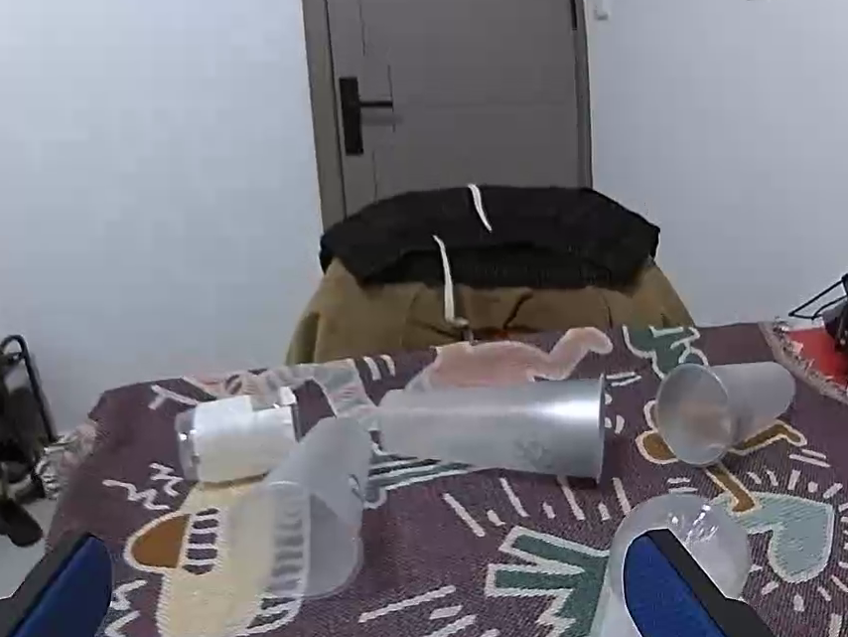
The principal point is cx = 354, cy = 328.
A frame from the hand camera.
x, y, z in centimeters of the translucent cup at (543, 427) relative to the camera (x right, y down, z forward)?
[13.6, 5.6, 44.7]

